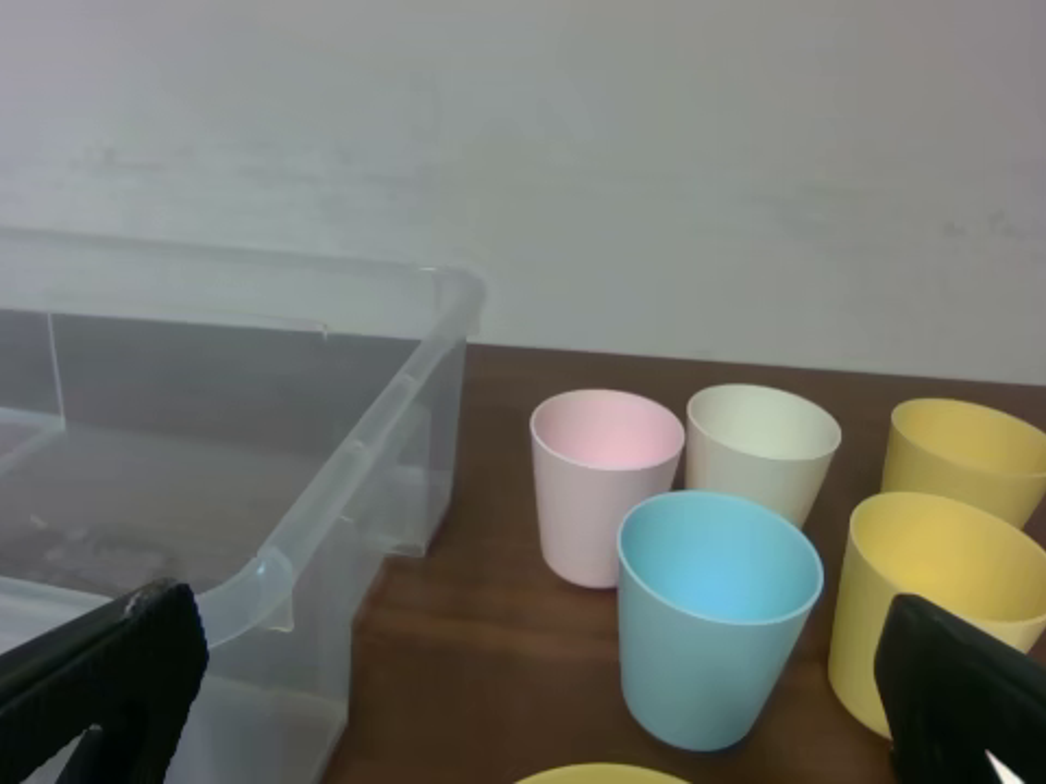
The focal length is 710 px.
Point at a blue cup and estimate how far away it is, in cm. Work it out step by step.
Position in the image: (718, 558)
Edges: (639, 722), (750, 502)
Size in pixels = √((750 - 639)² + (722 - 502)²) = 246 px
Real size ≈ 10.2 cm
Depth = focal length × real size / size in pixels = 710 × 10.2 / 246 = 29.4 cm
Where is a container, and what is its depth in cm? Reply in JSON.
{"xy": [140, 412], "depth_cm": 44.4}
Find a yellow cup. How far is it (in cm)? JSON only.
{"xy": [999, 449], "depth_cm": 37.6}
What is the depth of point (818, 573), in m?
0.268
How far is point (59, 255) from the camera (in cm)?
40.1
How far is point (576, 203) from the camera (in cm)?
56.7
